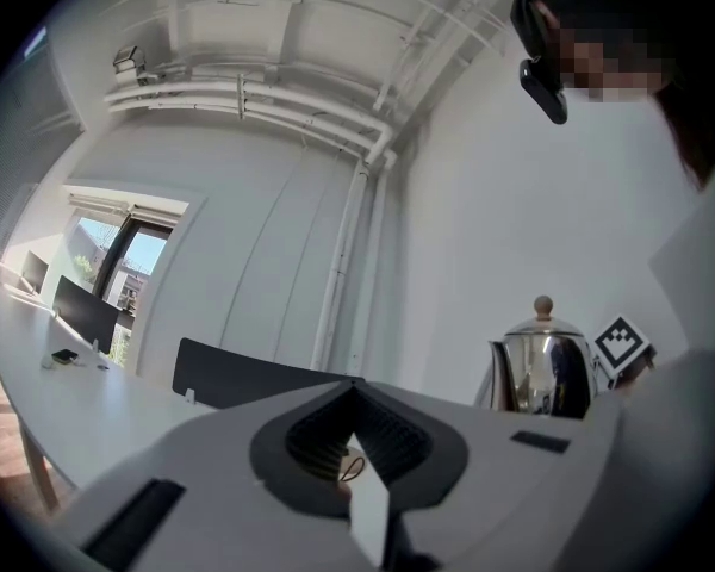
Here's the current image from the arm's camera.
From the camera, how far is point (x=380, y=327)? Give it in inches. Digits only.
45.8
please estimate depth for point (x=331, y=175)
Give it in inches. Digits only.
54.9
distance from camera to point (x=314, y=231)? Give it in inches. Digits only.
46.4
